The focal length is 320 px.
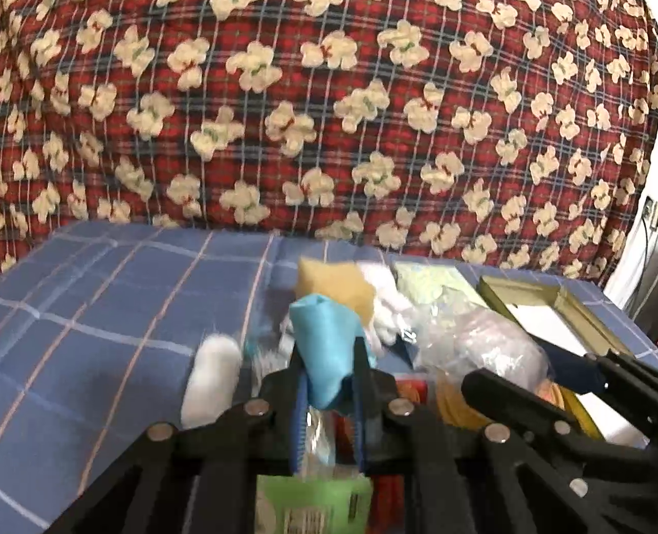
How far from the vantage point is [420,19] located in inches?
12.87

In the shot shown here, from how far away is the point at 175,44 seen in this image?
311 millimetres

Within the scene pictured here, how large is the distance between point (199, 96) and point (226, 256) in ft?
0.75

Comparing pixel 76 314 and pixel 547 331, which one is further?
pixel 547 331

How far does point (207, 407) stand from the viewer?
0.573ft

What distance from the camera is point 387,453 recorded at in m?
0.07

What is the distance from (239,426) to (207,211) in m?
0.44

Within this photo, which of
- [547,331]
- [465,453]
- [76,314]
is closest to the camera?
[465,453]

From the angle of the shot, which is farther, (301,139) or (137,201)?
(137,201)

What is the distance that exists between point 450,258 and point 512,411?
499 mm

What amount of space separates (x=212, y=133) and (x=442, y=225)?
400mm

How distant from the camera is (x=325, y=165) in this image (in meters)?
0.43

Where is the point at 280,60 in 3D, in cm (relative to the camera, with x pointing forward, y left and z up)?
(34.5, 6.4, 27.4)

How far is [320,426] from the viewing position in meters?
0.18

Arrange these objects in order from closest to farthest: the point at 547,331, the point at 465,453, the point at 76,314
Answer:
the point at 465,453 → the point at 76,314 → the point at 547,331

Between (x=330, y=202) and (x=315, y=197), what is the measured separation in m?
0.02

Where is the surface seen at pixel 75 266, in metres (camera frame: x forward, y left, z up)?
(0.306, 0.326, 0.001)

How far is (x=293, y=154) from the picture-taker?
418 millimetres

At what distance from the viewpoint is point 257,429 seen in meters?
0.07

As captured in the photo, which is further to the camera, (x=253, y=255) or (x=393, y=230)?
(x=393, y=230)

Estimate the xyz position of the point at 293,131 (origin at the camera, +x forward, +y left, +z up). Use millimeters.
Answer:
(401, 48, 187)

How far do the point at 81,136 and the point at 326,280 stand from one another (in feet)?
1.54

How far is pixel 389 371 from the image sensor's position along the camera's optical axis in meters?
0.27
